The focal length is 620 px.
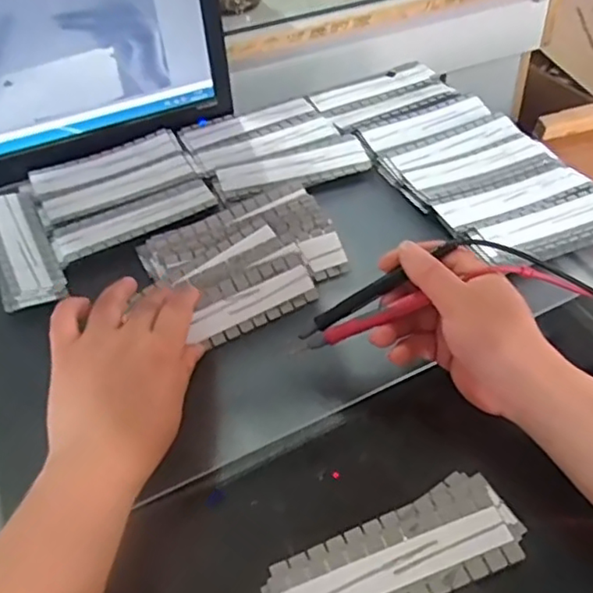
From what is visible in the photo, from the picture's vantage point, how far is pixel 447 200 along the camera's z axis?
0.502 meters

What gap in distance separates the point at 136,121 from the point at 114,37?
0.253 ft

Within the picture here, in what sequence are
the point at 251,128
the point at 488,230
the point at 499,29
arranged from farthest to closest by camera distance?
the point at 499,29 > the point at 251,128 > the point at 488,230

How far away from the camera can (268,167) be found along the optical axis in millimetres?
542

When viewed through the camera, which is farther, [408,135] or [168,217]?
[408,135]

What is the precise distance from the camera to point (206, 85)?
583 millimetres

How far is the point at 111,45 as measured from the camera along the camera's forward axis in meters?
0.522

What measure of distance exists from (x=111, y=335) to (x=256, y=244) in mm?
147

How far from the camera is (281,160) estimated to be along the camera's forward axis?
550 mm

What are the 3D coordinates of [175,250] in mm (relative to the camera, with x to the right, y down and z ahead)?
(-90, -34, 459)

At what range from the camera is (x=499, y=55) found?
0.949m

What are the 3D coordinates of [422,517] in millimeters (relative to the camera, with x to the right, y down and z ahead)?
(67, 117, 329)

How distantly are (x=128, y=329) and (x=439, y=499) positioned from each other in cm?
19.8

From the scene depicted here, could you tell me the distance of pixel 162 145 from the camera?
574 millimetres

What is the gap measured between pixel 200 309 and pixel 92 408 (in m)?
0.119

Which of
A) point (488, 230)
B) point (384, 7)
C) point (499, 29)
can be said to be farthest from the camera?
point (499, 29)

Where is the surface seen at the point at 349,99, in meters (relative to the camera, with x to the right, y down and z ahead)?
(0.053, -0.200, 0.629)

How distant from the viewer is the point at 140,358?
34.4 centimetres

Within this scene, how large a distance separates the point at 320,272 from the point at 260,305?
55mm

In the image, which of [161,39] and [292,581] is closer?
[292,581]

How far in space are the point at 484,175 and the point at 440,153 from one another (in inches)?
1.80

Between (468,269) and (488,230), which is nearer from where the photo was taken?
(468,269)

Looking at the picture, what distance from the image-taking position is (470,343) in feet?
1.122
